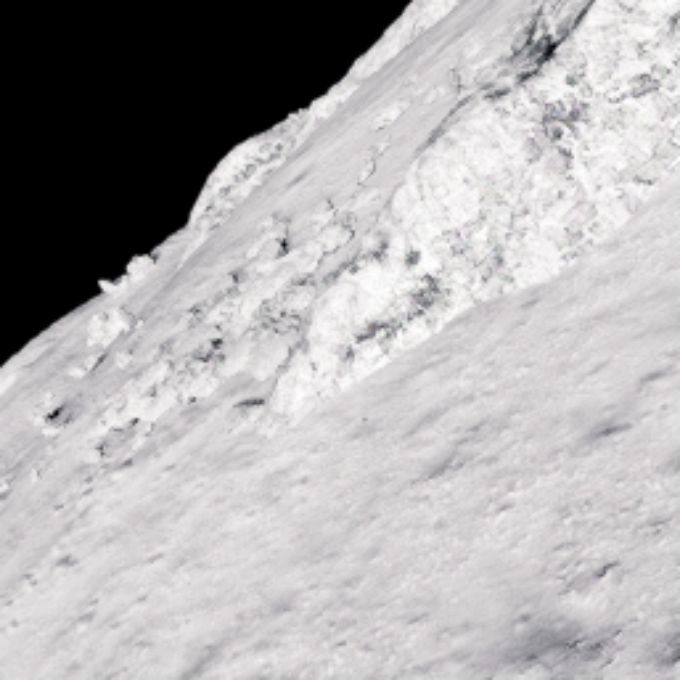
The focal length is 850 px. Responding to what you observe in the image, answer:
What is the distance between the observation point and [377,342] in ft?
44.2

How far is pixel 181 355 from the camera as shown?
18.6 meters

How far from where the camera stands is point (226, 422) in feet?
50.9

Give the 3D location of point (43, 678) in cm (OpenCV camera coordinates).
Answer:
(-442, 494, 1370)

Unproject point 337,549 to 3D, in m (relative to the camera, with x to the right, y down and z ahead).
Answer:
(-0.02, 2.50, 10.96)

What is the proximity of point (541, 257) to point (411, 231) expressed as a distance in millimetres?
2168

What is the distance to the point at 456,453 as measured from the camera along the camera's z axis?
35.2 ft

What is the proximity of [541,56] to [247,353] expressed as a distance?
7814 mm

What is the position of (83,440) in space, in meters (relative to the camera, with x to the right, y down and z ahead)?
(-6.06, 2.22, 20.79)

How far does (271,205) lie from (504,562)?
1665 cm

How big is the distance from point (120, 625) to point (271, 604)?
3.39m

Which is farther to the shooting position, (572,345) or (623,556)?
(572,345)

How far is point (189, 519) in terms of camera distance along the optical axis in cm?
1418

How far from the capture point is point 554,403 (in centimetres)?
1015

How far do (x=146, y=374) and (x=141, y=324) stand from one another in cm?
586

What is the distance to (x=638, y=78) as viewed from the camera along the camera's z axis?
1179 cm

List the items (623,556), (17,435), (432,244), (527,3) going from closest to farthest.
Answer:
1. (623,556)
2. (432,244)
3. (527,3)
4. (17,435)

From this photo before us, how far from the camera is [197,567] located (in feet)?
42.7

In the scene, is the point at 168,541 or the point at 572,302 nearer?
the point at 572,302

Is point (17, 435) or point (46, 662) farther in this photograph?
point (17, 435)

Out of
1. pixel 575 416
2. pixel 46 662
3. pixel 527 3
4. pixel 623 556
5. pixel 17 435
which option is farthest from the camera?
pixel 17 435

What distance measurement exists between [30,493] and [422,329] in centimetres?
1201

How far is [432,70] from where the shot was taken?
21.5m
